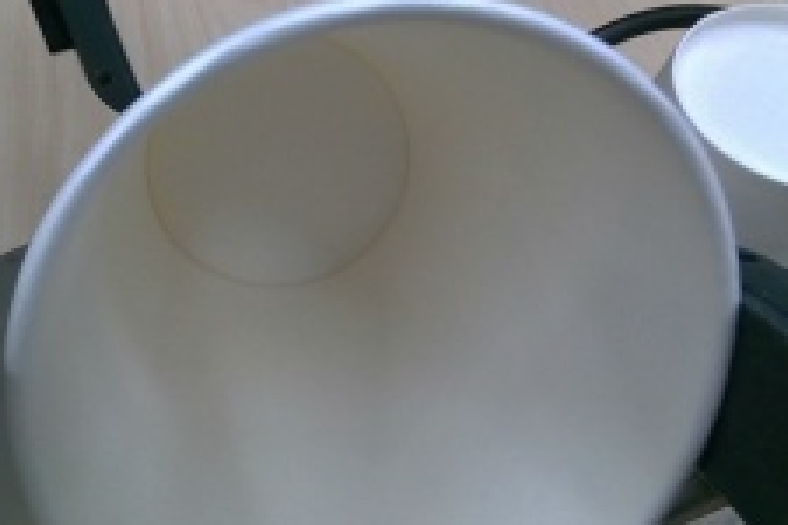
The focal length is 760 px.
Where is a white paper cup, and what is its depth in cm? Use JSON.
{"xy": [383, 337], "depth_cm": 12.6}
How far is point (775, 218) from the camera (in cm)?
16.2
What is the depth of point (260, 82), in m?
0.132
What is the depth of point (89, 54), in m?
0.151
